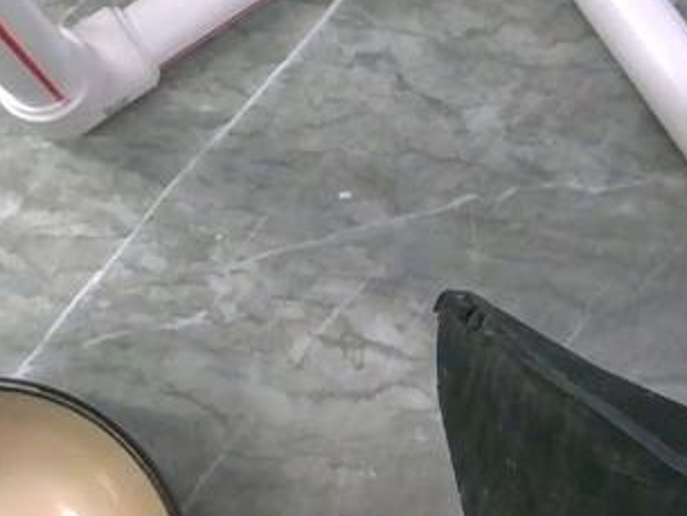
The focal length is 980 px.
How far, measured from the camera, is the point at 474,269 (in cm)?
36.5

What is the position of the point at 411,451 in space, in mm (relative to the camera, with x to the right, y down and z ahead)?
(22, 67, 358)

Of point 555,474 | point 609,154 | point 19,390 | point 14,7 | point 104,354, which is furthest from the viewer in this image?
point 609,154

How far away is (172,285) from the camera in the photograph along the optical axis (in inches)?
13.90

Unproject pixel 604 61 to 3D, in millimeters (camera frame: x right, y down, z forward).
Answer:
(94, -73, 375)

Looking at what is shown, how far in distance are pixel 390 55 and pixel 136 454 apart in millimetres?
175

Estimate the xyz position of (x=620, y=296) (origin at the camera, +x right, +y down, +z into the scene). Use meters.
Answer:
(0.096, 0.013, 0.370)

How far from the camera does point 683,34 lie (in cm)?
35.2

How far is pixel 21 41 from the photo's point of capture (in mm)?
236

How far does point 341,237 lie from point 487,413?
235 millimetres

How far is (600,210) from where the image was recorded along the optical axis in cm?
37.1

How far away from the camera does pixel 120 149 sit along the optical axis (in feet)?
1.162

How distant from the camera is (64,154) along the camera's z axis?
0.352 meters

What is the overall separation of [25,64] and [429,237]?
16.6 cm

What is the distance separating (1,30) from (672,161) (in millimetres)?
252

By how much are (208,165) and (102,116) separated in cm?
4.4

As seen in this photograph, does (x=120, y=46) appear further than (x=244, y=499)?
No

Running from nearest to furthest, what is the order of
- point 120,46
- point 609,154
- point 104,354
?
point 120,46
point 104,354
point 609,154

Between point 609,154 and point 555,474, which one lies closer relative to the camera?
point 555,474

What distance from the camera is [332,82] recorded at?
0.364 metres

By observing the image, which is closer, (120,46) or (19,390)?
(19,390)

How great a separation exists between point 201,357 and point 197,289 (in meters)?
0.024

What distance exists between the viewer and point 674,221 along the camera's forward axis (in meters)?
0.374
